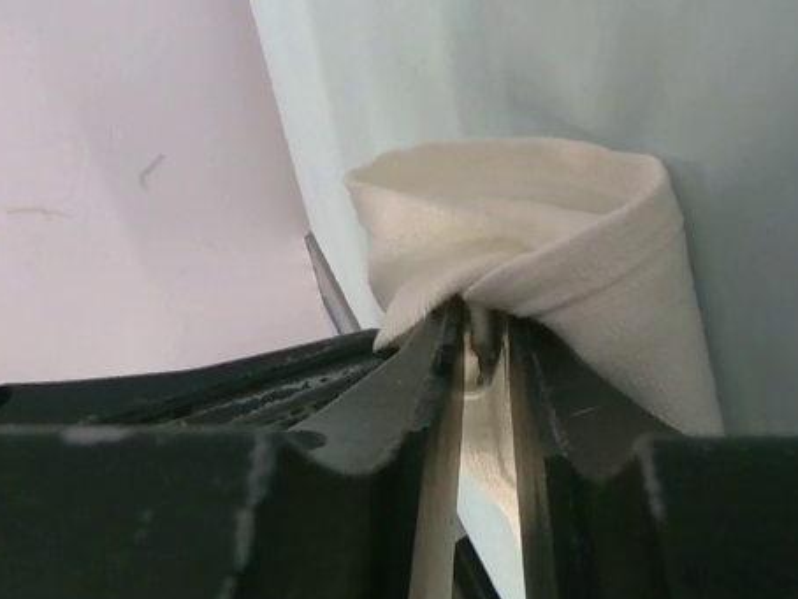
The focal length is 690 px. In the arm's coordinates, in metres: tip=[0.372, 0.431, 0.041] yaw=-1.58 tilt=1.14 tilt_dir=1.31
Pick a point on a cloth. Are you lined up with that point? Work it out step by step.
Cloth: pixel (558, 232)
Where the gripper would land if lowered straight down: (487, 306)
Error right in the picture: about 0.019 m
Error up in the picture: about 0.032 m
Picture right, in the arm's axes = (cos(yaw), sin(yaw)) = (cos(-1.58), sin(-1.58)) = (-0.009, -1.000)
Picture up, in the arm's axes = (-sin(yaw), cos(yaw)) = (1.000, -0.009)
Move = error right * picture right + error up * picture up = 0.019 * (-0.009, -1.000) + 0.032 * (1.000, -0.009) = (0.032, -0.019) m
New position = tip + move = (0.372, 0.431) + (0.032, -0.019) = (0.404, 0.412) m
Length of the move = sqrt(0.032^2 + (-0.019)^2) = 0.037 m
Lined up (within 0.02 m)? 0.037 >= 0.02, so no
